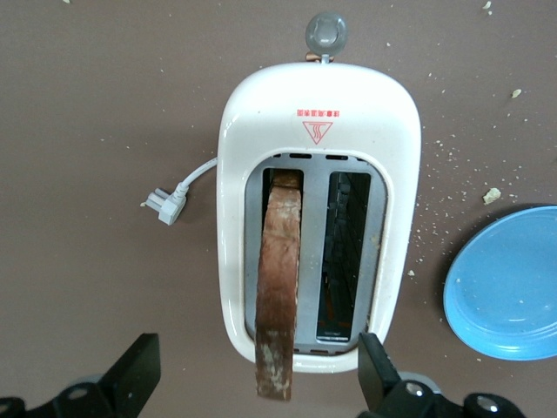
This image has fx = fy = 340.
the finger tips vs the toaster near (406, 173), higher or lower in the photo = lower
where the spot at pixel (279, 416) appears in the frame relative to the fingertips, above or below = below
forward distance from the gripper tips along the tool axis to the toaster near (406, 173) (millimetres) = 46
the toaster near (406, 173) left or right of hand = right
